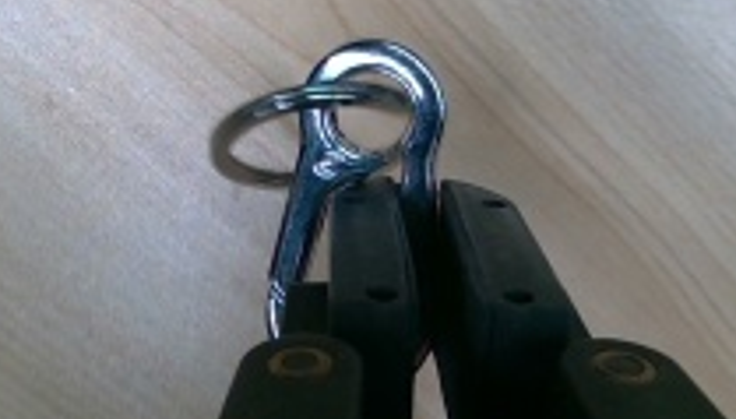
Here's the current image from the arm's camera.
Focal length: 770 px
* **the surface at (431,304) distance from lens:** 0.105 metres
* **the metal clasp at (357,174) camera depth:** 0.113 metres
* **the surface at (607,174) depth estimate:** 0.133 metres
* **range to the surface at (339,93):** 0.113 metres
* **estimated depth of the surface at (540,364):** 0.076 metres
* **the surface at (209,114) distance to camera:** 0.129 metres
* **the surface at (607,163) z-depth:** 0.133 metres
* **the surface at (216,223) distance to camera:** 0.133 metres
